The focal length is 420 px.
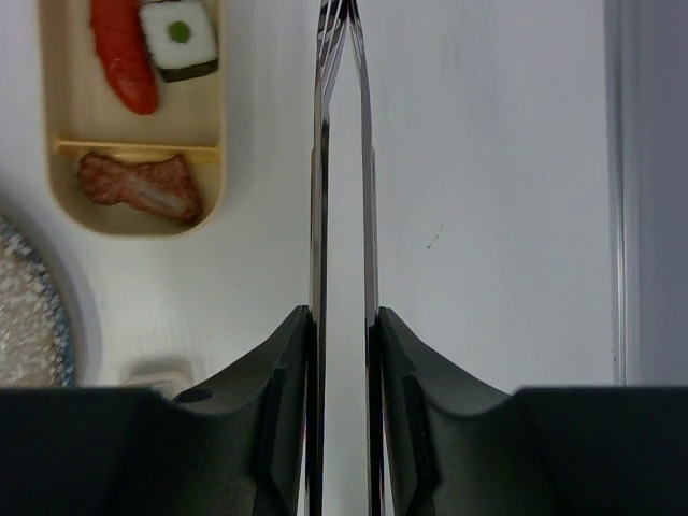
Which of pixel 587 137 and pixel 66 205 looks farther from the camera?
pixel 587 137

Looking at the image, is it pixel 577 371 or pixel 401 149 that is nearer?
pixel 401 149

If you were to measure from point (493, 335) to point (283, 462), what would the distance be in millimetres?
315

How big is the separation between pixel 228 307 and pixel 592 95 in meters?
0.352

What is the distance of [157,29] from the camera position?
0.848 ft

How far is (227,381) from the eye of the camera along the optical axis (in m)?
0.084

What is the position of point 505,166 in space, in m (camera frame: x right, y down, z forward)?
(0.131, -0.080, 0.349)

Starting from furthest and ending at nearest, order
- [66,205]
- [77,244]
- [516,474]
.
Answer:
[77,244] → [66,205] → [516,474]

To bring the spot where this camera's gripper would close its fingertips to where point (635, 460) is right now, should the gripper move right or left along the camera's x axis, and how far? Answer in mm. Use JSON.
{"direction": "right", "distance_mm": 23}

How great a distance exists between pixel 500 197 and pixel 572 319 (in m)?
0.136

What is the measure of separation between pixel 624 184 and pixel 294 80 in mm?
312

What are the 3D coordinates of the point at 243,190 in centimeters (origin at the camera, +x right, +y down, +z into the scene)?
(-7.6, -5.2, 30.6)

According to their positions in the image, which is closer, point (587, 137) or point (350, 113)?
point (350, 113)

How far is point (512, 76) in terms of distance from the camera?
0.341m

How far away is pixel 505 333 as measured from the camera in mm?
369

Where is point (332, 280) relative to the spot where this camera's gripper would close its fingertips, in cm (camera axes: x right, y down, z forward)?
(-1.0, -0.6, 17.9)

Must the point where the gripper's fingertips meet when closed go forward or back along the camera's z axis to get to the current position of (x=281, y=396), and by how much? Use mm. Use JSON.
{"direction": "back", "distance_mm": 67}

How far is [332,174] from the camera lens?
0.317 metres

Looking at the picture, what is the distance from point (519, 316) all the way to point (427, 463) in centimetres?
33.9

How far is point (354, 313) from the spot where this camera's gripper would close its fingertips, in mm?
188

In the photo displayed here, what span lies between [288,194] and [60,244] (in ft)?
0.522

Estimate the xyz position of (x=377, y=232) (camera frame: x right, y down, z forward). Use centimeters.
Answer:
(2.3, -2.4, 33.2)

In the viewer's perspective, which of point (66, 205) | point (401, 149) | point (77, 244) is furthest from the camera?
point (401, 149)

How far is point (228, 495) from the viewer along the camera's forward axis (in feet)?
0.189

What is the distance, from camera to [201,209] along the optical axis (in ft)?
0.967

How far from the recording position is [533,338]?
0.377 meters

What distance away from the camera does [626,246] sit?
39.0 centimetres
